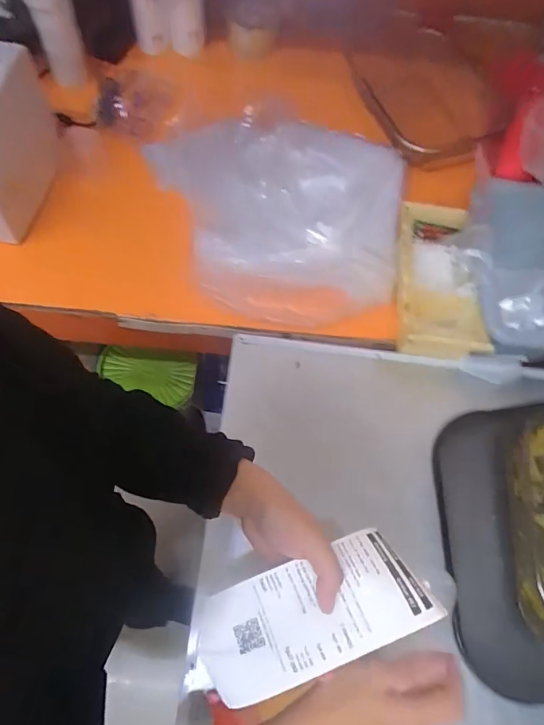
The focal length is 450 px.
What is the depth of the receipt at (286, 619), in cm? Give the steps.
Opposite edges: (202, 666), (410, 569)
Physical size ≈ 16.9 cm
Apparent size = √((410 − 202)² + (666 − 569)²) = 230 px
Distance = focal length × physical size ÷ apparent size = 450 × 16.9 ÷ 230 = 33.1 cm
